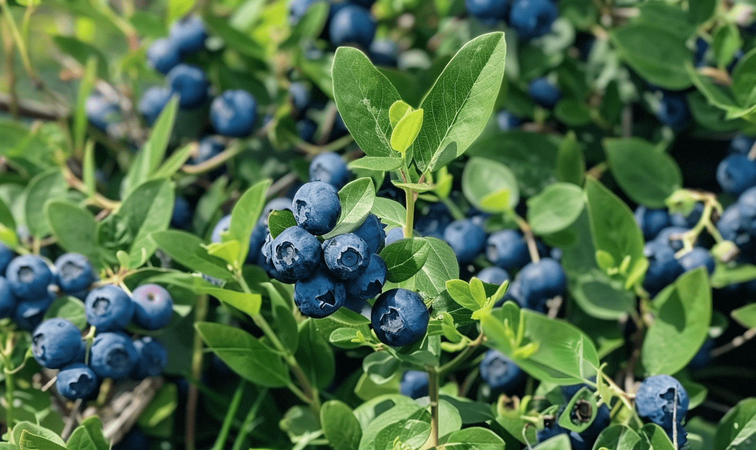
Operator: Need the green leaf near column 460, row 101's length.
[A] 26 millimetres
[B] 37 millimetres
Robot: [B]
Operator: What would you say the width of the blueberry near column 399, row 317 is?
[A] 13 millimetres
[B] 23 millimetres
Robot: [A]
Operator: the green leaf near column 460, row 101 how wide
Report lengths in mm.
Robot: 15 millimetres
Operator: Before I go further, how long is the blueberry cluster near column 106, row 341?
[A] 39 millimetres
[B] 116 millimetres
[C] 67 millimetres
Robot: [A]
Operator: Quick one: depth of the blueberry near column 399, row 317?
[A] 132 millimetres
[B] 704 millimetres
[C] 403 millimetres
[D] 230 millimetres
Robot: [D]
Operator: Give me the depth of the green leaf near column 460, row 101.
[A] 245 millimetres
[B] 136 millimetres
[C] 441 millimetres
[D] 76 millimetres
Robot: [A]
